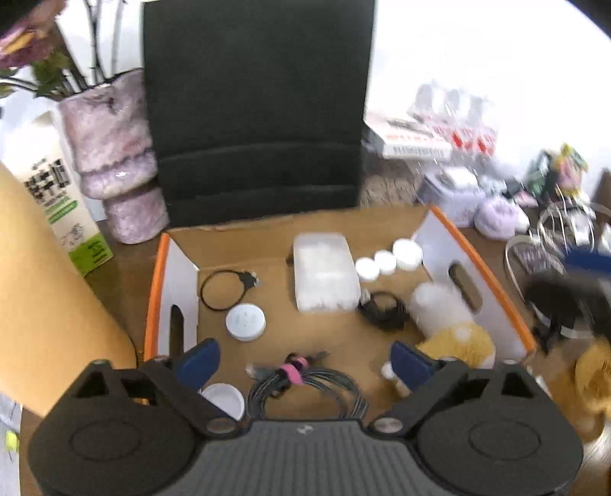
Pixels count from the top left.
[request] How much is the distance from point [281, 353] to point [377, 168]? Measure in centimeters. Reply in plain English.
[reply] Roughly 27.2 cm.
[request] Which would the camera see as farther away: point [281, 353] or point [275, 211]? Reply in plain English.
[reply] Point [275, 211], by depth.
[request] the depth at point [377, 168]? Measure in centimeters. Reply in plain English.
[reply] 36.4 cm.
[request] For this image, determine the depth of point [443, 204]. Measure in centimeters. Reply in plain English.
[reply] Close to 39.5 cm.
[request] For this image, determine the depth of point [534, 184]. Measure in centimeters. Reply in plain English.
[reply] About 51.1 cm.
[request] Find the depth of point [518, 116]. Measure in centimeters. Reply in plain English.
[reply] 40.2 cm from the camera.
